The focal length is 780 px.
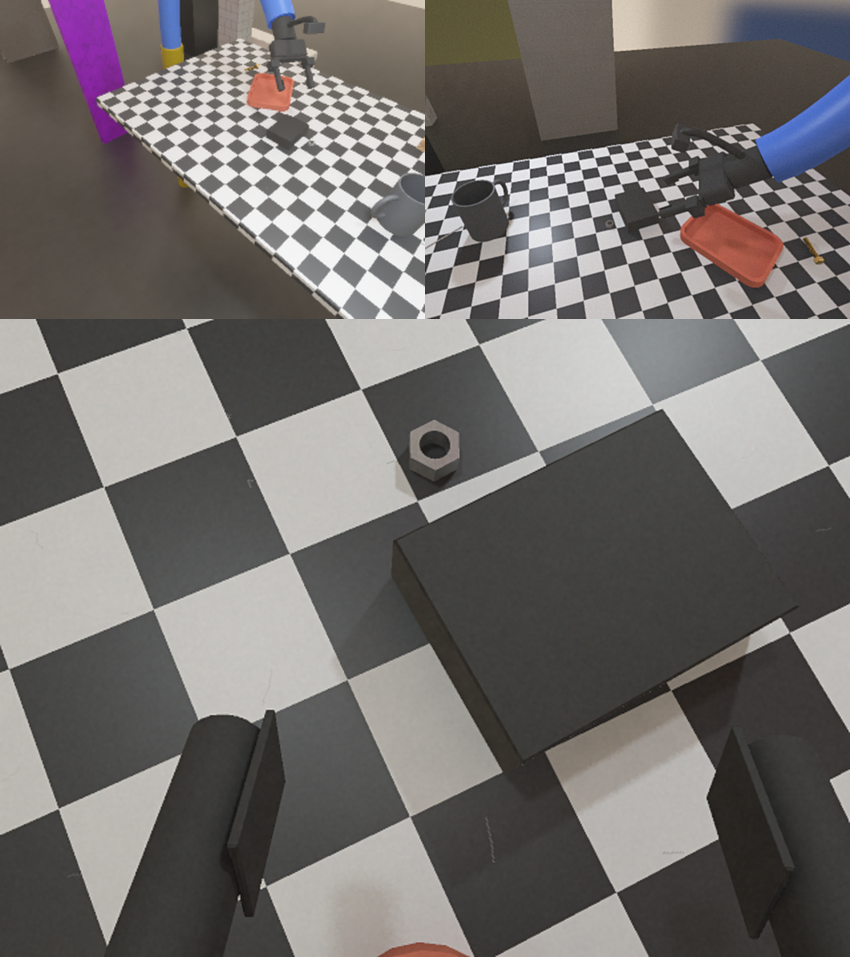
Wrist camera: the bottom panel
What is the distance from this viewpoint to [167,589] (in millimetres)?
246

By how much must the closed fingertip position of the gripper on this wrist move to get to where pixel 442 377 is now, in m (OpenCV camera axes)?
(-0.007, -0.112, 0.136)

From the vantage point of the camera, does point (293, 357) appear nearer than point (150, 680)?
No

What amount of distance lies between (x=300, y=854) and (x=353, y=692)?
5.0 cm

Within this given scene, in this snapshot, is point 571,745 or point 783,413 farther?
point 783,413

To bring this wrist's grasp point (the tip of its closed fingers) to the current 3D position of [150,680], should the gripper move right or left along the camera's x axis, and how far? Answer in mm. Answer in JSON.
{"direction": "left", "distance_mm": 97}

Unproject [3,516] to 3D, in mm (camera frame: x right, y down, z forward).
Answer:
(-135, -39, 249)

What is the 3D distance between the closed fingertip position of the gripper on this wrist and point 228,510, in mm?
154

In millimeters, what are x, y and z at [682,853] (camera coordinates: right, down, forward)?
(78, 65, 234)

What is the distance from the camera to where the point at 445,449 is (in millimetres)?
265

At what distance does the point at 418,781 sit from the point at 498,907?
0.141 ft

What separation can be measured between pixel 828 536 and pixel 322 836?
7.71 inches

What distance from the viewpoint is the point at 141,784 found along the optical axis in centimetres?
23.0

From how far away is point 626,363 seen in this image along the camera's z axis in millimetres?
278

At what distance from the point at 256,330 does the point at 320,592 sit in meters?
0.10

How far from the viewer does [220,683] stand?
0.786ft

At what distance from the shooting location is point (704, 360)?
28.1 cm

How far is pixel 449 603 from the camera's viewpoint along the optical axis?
218mm

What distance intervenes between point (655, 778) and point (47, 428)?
22.8 centimetres

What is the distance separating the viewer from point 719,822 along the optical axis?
0.438ft

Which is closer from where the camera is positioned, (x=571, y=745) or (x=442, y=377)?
(x=571, y=745)

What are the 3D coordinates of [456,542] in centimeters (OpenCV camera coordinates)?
(0.9, -2.7, 22.3)

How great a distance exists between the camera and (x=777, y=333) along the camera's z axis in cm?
28.6

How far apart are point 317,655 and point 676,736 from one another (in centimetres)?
11.5
